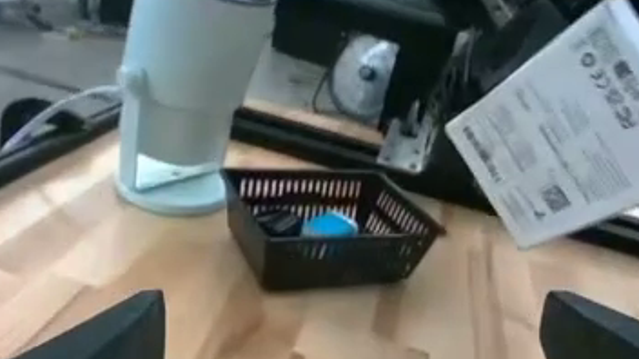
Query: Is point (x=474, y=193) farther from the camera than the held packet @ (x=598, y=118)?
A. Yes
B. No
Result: A
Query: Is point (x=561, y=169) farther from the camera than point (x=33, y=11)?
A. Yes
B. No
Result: B
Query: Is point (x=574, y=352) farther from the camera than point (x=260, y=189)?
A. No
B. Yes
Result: A
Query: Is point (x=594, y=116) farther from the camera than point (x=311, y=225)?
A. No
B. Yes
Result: A
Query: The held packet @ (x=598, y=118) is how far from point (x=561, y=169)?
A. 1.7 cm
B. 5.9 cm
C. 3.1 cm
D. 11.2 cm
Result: C
